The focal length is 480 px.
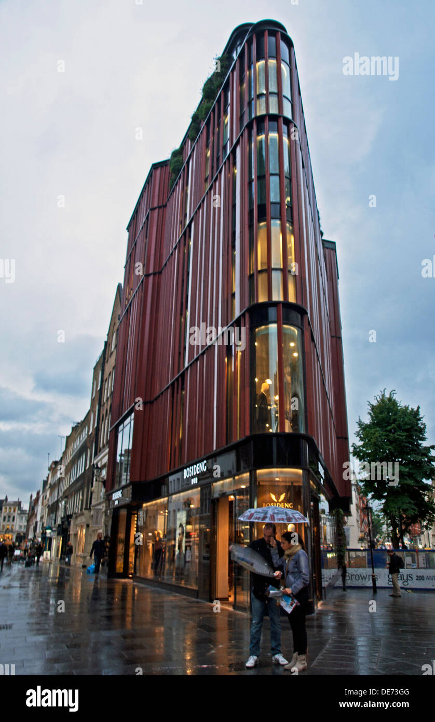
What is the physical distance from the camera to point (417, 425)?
38.1m

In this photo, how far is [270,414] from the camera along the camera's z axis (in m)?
15.7

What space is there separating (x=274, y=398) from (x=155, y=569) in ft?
45.4

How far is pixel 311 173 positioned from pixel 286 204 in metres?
13.1

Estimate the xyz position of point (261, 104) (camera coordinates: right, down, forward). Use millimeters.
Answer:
(1890, -11058, 20531)

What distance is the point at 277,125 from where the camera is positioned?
65.2ft

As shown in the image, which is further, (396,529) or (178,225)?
(396,529)

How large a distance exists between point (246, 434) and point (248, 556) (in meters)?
8.20

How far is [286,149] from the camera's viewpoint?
65.4 feet

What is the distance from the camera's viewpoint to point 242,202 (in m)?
19.4

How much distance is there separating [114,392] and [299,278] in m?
23.7

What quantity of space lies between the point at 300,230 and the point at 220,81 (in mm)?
12759

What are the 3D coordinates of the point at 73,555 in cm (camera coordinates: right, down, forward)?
(-1814, 2449, 6003)

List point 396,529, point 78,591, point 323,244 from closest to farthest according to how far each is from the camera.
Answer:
point 78,591, point 396,529, point 323,244

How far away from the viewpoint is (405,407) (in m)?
39.7

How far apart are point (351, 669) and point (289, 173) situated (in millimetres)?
17629

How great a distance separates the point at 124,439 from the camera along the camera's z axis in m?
32.3

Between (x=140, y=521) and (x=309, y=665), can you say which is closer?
(x=309, y=665)

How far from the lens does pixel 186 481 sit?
70.3 ft

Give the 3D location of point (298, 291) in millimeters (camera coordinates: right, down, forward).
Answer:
(2994, -2554, 17562)

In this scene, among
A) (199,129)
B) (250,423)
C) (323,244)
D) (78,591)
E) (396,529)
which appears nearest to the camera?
(250,423)

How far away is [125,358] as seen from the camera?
3612cm

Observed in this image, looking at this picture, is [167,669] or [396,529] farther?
[396,529]
